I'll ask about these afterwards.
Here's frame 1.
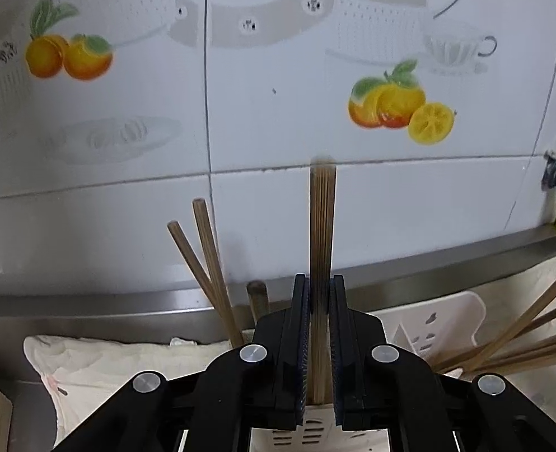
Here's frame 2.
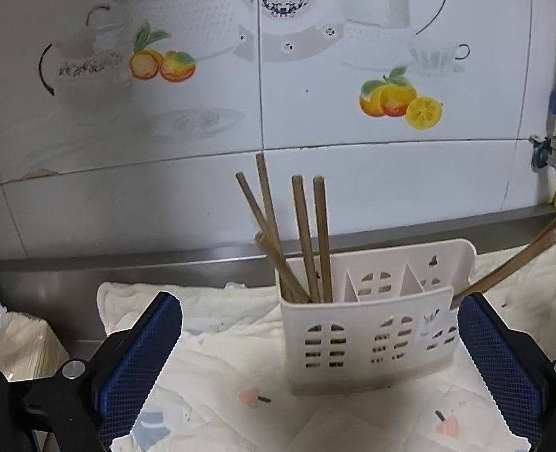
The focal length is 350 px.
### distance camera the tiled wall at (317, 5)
~271 millimeters

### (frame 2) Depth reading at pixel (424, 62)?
~306 millimeters

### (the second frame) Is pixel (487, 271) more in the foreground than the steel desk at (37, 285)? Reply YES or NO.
NO

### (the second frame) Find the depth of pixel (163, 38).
~273 millimeters

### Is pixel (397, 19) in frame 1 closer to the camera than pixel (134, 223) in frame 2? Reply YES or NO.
YES

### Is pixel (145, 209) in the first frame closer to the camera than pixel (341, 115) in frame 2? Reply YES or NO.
YES

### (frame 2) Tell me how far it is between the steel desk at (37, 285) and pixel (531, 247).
~524 millimeters

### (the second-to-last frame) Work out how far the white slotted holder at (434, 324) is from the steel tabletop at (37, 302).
~363 millimeters

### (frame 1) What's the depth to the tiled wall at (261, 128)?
~229 millimeters

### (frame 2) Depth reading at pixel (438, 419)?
~286 millimeters

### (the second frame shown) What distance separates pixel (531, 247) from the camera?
~201 millimeters

